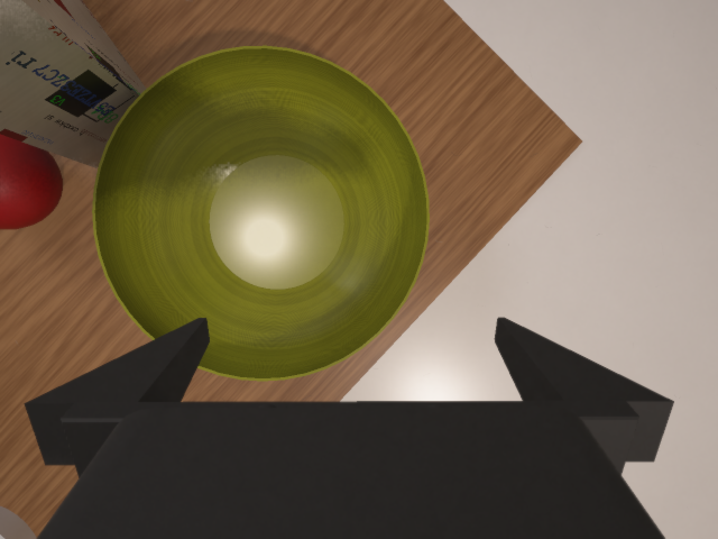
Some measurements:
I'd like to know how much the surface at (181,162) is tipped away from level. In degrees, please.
About 34 deg.
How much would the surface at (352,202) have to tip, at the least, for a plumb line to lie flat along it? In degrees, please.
About 64 deg.
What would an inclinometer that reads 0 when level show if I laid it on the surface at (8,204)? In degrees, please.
About 52 deg.
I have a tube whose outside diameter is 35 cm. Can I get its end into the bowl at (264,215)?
No.
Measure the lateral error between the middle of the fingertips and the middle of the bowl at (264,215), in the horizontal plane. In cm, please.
About 6 cm.
